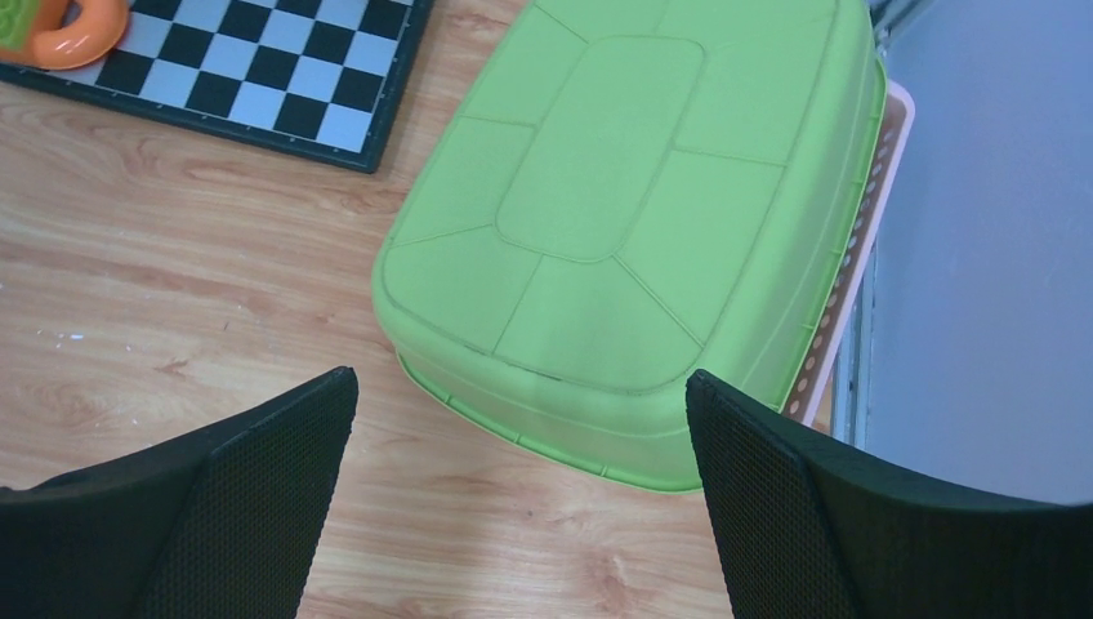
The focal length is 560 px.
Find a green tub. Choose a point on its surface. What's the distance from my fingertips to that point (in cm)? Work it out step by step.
Where the fingertips would meet: pixel (519, 379), depth ~ 14.9 cm
Green tub: pixel (616, 241), depth ~ 29.7 cm
Forward = object depth - fingertip depth = 29.7 - 14.9 = 14.8 cm
Right of the fingertips ~ 4.6 cm
Down from the fingertips ~ -5.4 cm
Distance = sqrt(forward**2 + right**2 + down**2) = sqrt(14.8**2 + 4.6**2 + (-5.4)**2) = 16.4 cm
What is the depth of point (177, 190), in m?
0.439
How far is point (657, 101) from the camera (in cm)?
32.6
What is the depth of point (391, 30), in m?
0.464
